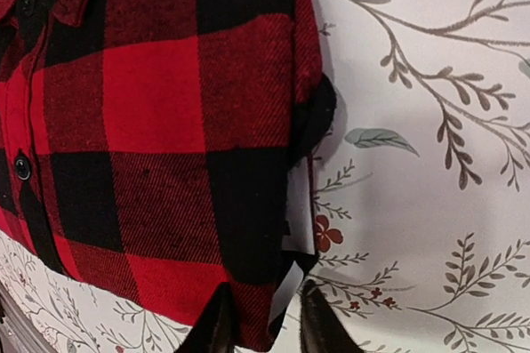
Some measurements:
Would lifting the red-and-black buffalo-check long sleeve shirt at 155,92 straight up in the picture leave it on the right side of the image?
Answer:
no
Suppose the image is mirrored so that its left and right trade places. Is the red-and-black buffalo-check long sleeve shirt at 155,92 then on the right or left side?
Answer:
right
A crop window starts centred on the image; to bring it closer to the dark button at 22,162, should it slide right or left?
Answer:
left
